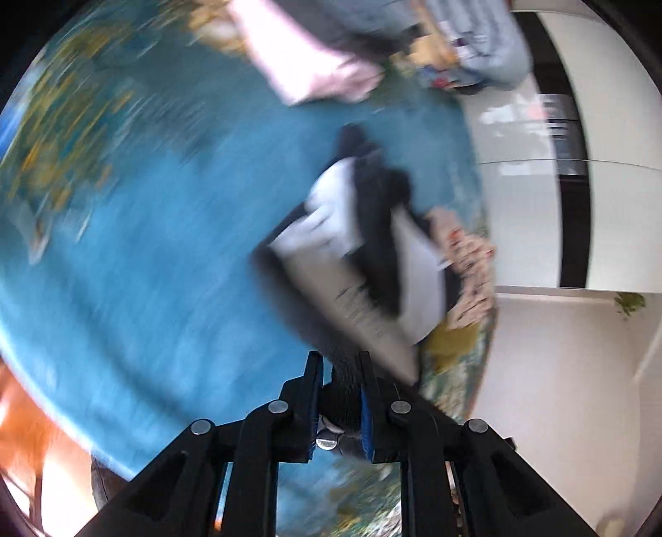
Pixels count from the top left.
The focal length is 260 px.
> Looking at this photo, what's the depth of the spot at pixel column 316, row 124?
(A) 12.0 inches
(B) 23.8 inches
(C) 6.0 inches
(A)
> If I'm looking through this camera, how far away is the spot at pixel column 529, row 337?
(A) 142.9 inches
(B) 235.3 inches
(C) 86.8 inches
(C)
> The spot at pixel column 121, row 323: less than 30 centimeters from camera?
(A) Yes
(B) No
(A)
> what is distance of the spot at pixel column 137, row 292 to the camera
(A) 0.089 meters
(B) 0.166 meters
(B)
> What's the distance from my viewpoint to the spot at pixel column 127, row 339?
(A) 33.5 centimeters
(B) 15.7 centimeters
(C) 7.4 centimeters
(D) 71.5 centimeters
(B)
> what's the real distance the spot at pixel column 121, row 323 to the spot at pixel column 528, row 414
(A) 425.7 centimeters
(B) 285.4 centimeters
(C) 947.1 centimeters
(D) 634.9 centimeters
(B)
